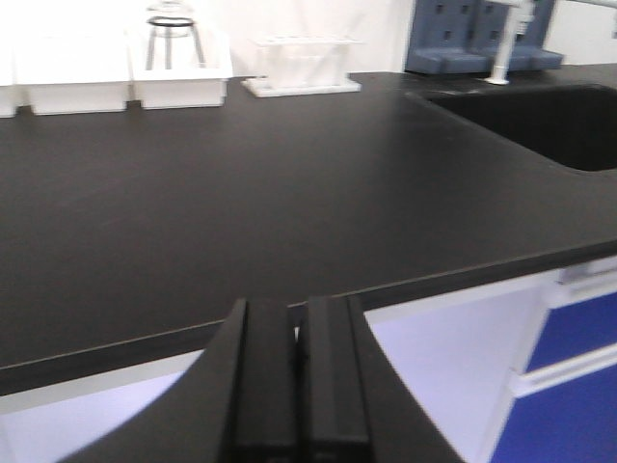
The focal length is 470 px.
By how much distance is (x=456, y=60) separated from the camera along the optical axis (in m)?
1.064

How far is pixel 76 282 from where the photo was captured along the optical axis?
1.250 feet

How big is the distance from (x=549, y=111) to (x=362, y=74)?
43.5 centimetres

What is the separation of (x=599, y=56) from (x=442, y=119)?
0.791 meters

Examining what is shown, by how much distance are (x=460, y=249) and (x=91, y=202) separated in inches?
14.66

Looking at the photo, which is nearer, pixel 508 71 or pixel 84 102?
pixel 84 102

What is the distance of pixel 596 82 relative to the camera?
1117 millimetres

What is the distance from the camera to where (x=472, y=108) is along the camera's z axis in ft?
3.338

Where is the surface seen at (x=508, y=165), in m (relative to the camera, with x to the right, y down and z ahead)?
(0.285, -0.062, 0.647)

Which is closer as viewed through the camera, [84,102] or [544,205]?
[544,205]

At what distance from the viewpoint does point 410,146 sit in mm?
697

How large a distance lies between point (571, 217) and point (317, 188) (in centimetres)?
27.7

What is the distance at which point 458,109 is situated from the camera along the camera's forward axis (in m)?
1.005

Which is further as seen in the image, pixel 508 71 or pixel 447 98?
pixel 508 71

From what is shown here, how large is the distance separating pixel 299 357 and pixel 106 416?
1.030ft

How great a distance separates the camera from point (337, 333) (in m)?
0.101

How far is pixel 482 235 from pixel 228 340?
428 millimetres

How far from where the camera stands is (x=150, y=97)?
0.775m

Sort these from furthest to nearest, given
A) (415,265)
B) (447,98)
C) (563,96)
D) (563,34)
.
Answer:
(563,34) > (563,96) > (447,98) > (415,265)

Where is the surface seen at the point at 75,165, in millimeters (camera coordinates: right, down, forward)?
(-264, -55, 575)

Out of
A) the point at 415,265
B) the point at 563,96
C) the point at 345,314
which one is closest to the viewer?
the point at 345,314

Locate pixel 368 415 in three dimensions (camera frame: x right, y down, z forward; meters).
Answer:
(0.012, 0.033, 0.077)

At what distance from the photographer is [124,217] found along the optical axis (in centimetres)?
47.2
